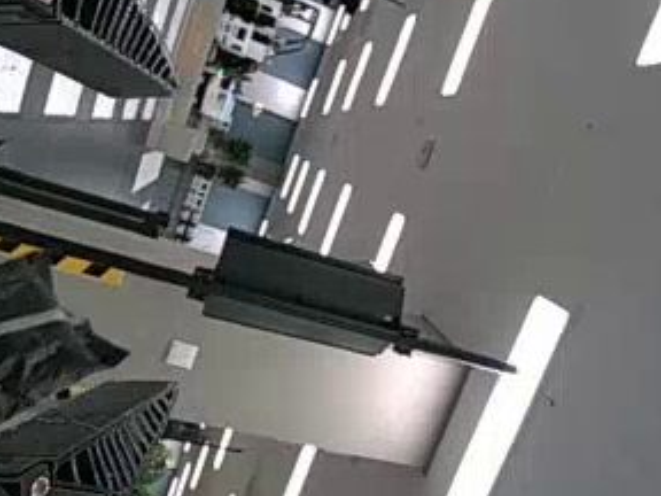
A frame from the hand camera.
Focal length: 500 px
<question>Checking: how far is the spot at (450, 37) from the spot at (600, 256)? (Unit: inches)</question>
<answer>125.6 inches</answer>
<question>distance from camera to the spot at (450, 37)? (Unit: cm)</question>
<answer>454.5 centimeters</answer>
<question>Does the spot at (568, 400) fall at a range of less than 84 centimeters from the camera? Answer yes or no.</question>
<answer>no</answer>
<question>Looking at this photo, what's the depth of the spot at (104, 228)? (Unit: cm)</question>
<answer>245.7 centimeters</answer>
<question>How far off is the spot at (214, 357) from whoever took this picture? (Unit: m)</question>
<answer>2.436 meters</answer>
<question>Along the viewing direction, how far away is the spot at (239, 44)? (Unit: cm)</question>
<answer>828.5 centimeters</answer>
